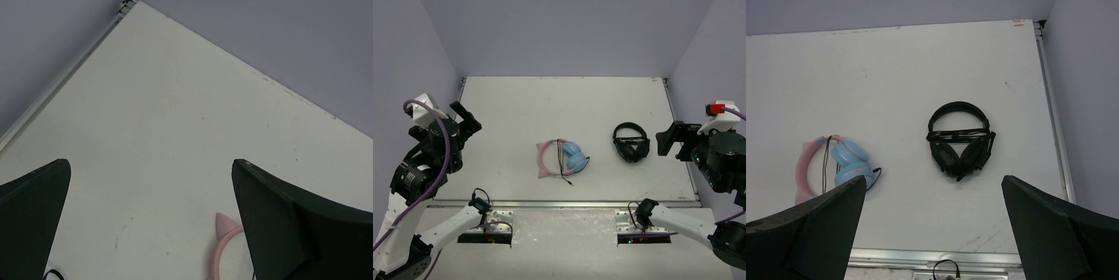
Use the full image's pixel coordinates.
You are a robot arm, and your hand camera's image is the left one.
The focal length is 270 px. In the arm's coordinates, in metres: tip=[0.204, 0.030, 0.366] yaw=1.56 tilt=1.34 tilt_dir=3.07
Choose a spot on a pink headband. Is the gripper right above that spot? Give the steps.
Pink headband: pixel (215, 260)
Where the gripper would land: (107, 233)
Error right in the picture: about 0.204 m
Error up in the picture: about -0.046 m
Picture right, in the arm's axes = (cos(yaw), sin(yaw)) = (cos(1.56), sin(1.56)) = (0.011, 1.000)
Picture up, in the arm's axes = (-sin(yaw), cos(yaw)) = (-1.000, 0.011)
Move = error right * picture right + error up * picture up = 0.204 * (0.011, 1.000) + (-0.046) * (-1.000, 0.011) = (0.048, 0.203) m
Target = tip + move = (0.204, 0.030) + (0.048, 0.203) = (0.252, 0.233) m
Distance to move = sqrt(0.048^2 + 0.203^2) = 0.209 m
Lined up (within 0.02 m)? 0.209 >= 0.02, so no
